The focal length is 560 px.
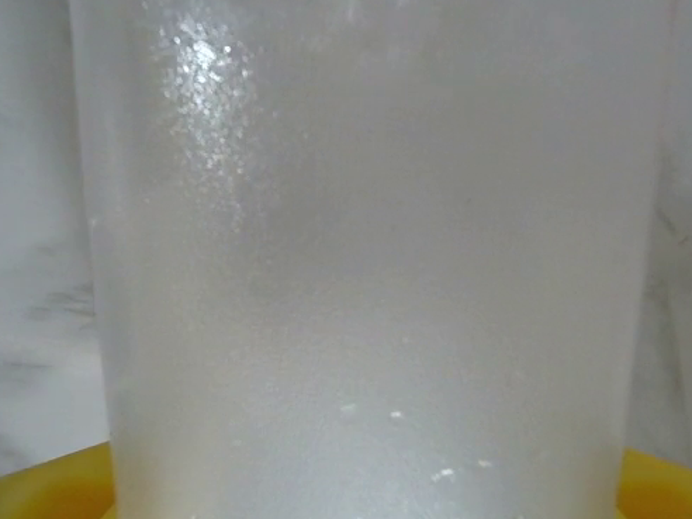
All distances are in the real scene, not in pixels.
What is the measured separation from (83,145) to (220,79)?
0.247ft

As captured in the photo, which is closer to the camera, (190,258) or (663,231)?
(190,258)

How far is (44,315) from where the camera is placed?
5.45 inches

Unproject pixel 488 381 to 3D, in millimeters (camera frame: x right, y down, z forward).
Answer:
(16, 14, 62)

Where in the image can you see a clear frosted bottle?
[370,246]

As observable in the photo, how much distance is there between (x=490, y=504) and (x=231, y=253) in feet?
0.128

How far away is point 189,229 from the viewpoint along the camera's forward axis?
5.9cm

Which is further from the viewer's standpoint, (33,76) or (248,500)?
(33,76)

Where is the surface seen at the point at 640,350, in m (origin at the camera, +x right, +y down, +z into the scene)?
(0.076, 0.023, 0.140)

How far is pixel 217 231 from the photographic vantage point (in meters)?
0.059

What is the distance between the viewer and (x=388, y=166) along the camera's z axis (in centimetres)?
5.8

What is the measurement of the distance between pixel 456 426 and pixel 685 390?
0.368 feet

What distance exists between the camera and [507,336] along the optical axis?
6.3 centimetres

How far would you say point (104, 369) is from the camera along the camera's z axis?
13.5 cm

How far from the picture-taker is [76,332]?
0.456 ft

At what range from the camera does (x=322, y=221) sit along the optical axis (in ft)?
0.191

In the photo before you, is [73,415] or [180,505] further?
[73,415]

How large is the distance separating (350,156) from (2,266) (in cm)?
11.6
